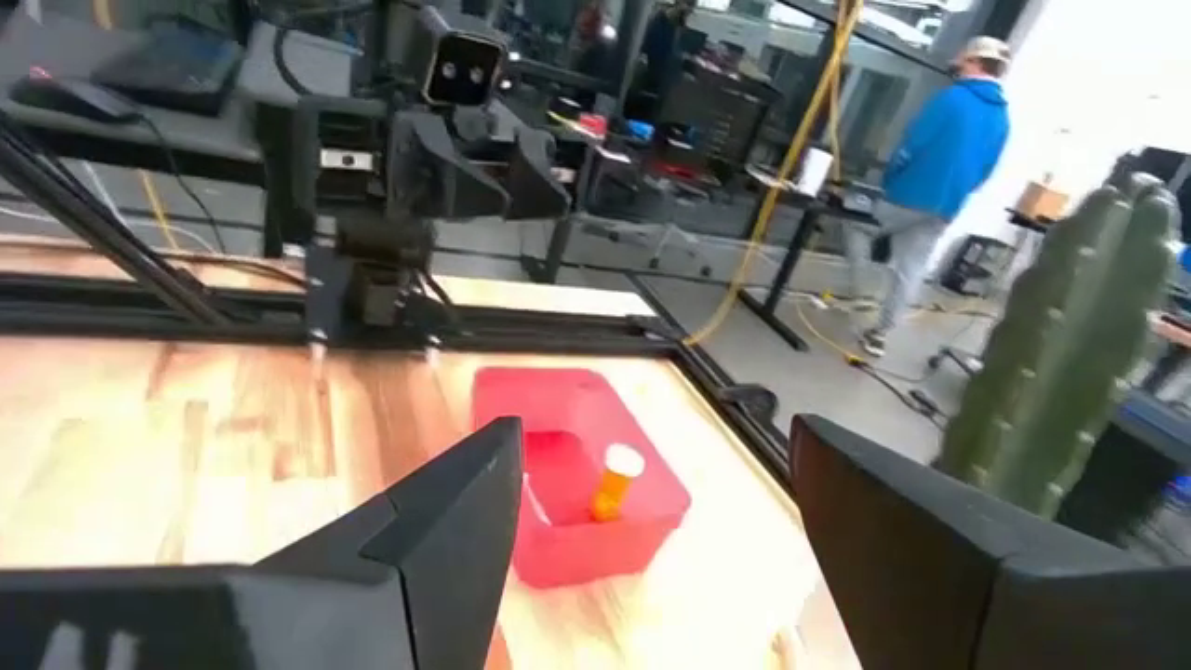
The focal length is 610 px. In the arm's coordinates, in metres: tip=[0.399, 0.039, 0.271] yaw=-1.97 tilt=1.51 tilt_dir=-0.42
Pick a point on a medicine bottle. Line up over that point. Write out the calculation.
Medicine bottle: pixel (615, 482)
Going straight down, the gripper lands: below the picture
Gap right in the picture ≈ 0.056 m
Gap up in the picture ≈ 0.282 m
Picture right, in the arm's axes = (cos(yaw), sin(yaw)) = (cos(-1.97), sin(-1.97)) = (-0.389, -0.921)
Picture up, in the arm's axes = (-sin(yaw), cos(yaw)) = (0.921, -0.389)
Move = gap right · picture right + gap up · picture up = 0.056 · (-0.389, -0.921) + 0.282 · (0.921, -0.389) = (0.238, -0.161) m
Goal = tip + move = (0.399, 0.039) + (0.238, -0.161) = (0.637, -0.122) m
Distance to move = √(0.238² + (-0.161)²) = 0.287 m
Lined up before the move (within 0.02 m)? 0.287 ≥ 0.02, so no
